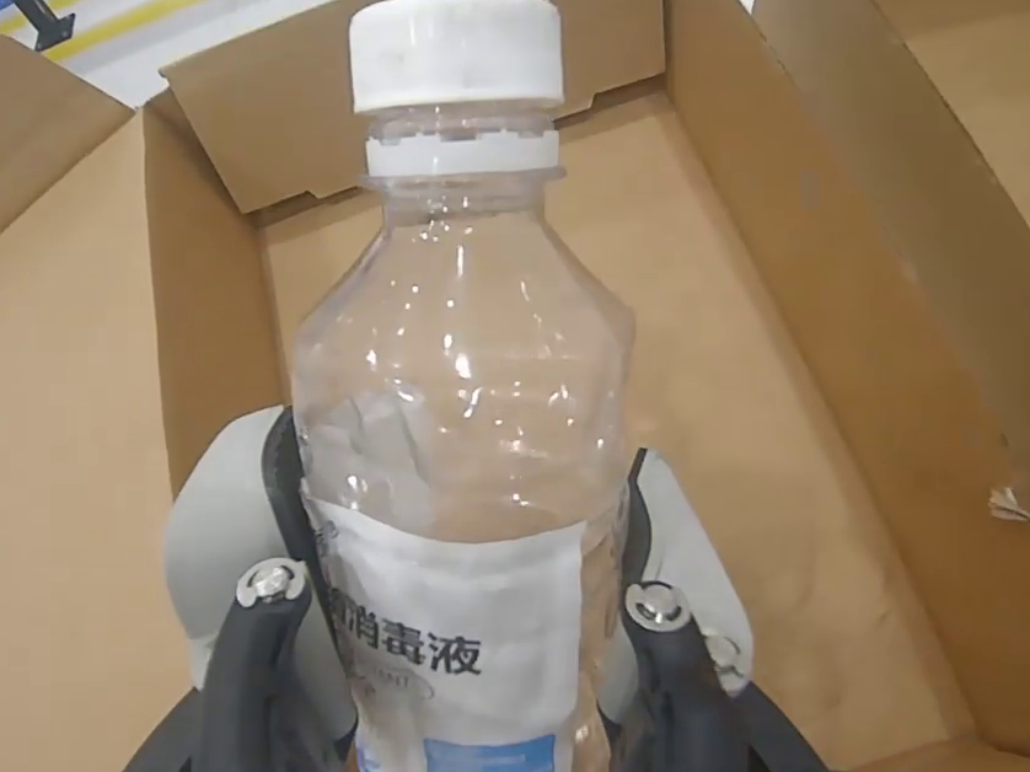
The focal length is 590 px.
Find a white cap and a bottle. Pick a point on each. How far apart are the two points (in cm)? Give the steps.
White cap: pixel (423, 49), depth ~ 8.4 cm
Bottle: pixel (461, 374), depth ~ 9.0 cm
Difference across the image ~ 4.7 cm
Depth difference = 9.0 - 8.4 = 0.6 cm
Total distance = sqrt(difference across the image**2 + depth difference**2) = sqrt(4.7**2 + 0.6**2) = 4.7 cm
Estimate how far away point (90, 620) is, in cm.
17.8
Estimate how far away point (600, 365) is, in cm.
9.6
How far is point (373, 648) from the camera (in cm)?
10.3
